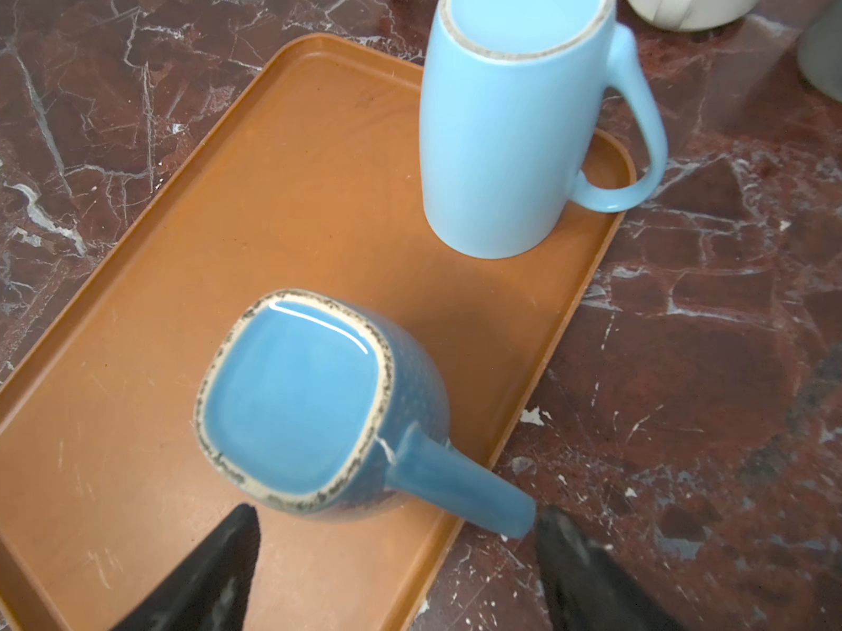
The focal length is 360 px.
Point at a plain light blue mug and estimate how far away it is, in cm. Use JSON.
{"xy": [526, 62], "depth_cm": 11.3}
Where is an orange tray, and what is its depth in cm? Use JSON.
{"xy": [84, 491], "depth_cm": 20.5}
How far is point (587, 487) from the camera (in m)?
0.17
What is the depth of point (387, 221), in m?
0.23
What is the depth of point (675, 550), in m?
0.16
